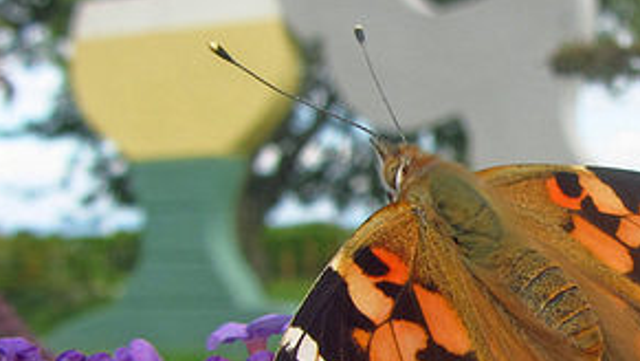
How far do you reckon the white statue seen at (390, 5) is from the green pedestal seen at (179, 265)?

About 1.06m

